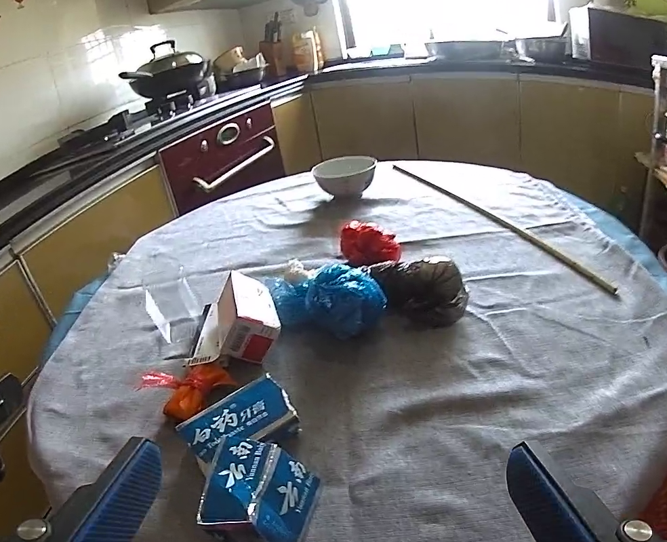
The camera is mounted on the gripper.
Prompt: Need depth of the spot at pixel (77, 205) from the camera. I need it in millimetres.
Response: Roughly 702 mm.

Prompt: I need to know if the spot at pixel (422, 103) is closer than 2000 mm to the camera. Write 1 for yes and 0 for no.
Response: 1

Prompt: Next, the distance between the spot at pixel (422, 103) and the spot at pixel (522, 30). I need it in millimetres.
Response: Roughly 713 mm in a straight line.

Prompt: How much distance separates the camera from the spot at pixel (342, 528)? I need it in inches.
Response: It's roughly 10 in from the lens.

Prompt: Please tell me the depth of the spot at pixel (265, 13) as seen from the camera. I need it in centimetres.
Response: About 199 cm from the camera.

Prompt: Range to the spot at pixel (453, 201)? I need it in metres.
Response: Its depth is about 0.67 m.

